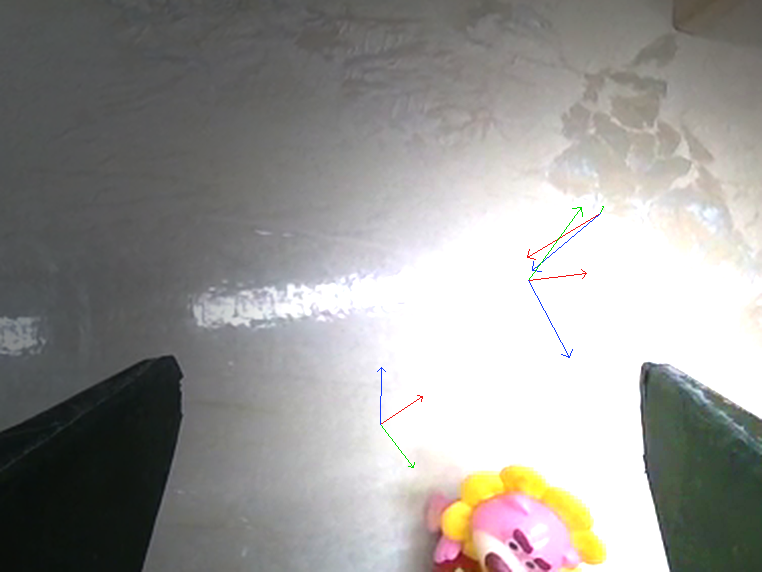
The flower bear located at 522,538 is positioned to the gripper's right.
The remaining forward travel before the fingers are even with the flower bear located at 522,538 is 25 millimetres.
